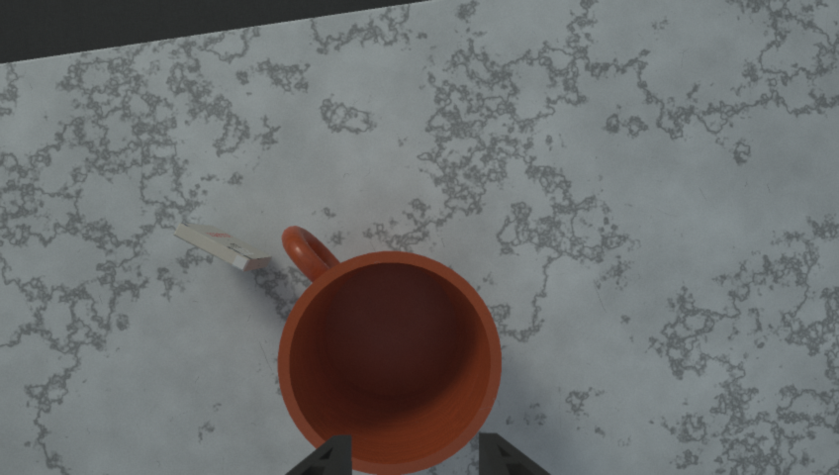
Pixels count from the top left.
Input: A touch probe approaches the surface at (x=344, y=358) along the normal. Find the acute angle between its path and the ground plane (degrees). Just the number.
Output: 90
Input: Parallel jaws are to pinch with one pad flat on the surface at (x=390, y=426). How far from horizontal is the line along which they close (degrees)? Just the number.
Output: 3
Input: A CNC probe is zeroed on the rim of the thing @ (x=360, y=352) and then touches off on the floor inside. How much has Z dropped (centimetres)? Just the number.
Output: 9
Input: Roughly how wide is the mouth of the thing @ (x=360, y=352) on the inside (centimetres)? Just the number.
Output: 8
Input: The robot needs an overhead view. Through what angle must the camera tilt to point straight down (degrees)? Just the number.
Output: 3
